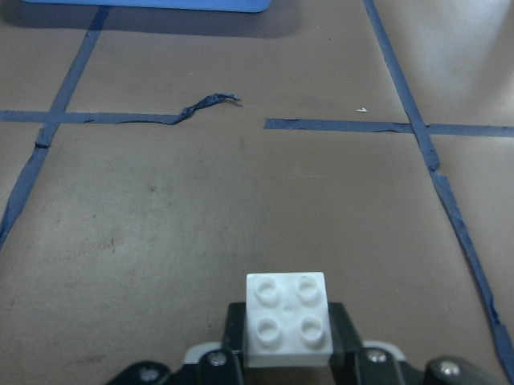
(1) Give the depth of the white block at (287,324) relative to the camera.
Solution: 14.0 centimetres.
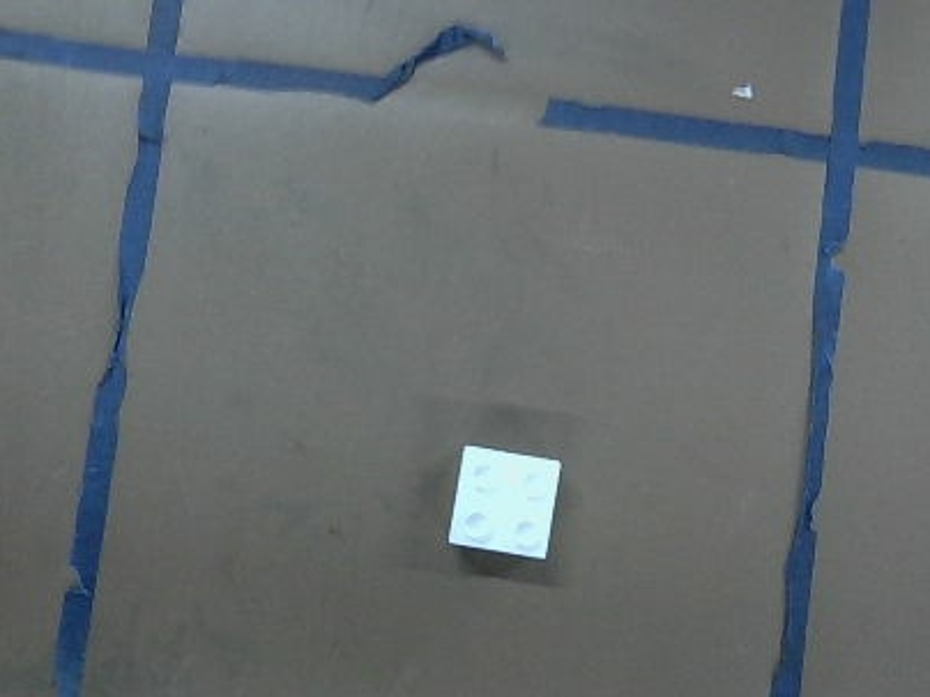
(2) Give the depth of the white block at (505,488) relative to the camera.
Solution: 33.8 centimetres.
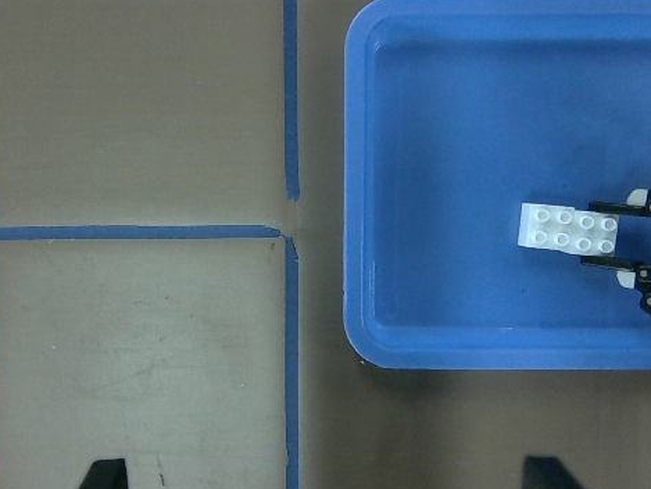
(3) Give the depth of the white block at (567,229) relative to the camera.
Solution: 46.7 centimetres.
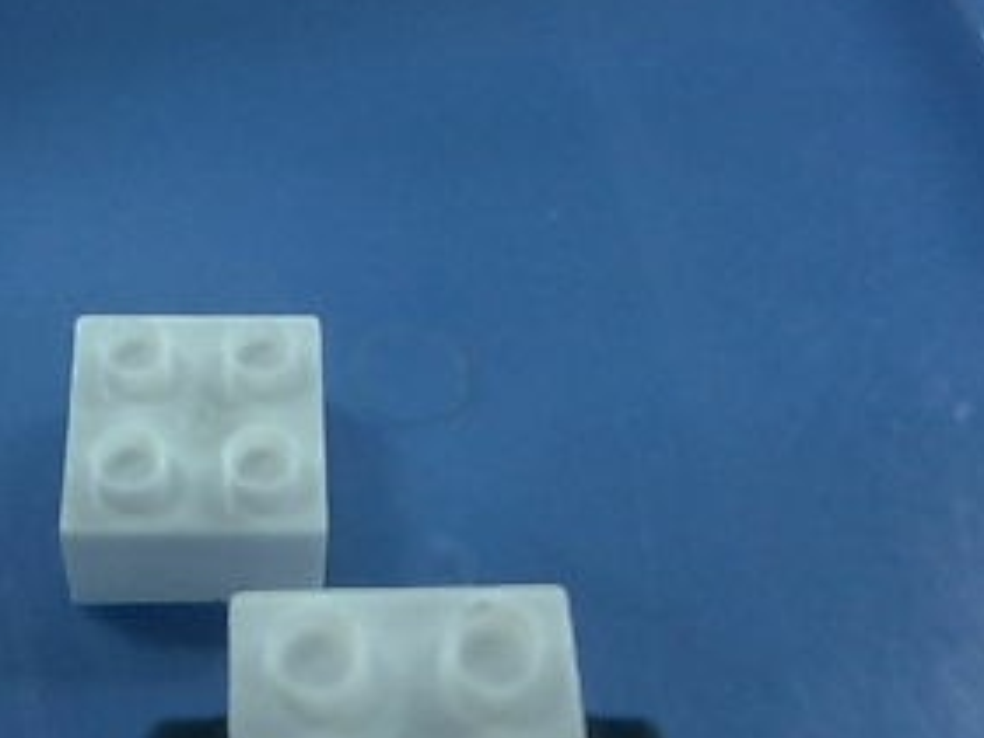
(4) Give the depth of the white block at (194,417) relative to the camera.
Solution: 20.2 centimetres.
